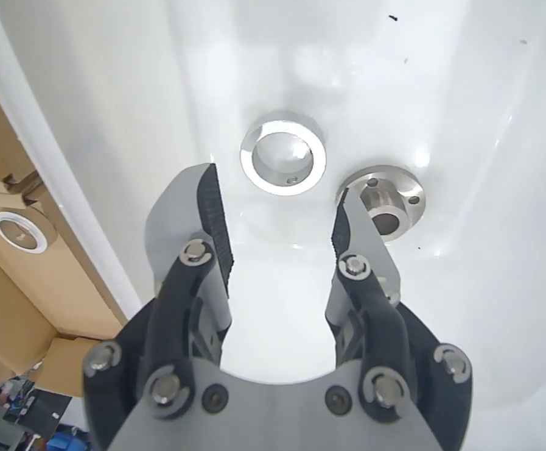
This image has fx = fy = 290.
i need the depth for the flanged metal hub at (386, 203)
6.9 inches.

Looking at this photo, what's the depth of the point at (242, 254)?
9.7 inches.

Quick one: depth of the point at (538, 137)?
6.0 inches.

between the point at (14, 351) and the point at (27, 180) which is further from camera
The point at (14, 351).

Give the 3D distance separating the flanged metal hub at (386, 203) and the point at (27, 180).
7.7 inches.

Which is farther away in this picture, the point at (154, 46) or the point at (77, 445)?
The point at (77, 445).

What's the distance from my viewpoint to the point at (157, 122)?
6.9 inches.

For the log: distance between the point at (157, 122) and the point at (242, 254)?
4.8 inches.

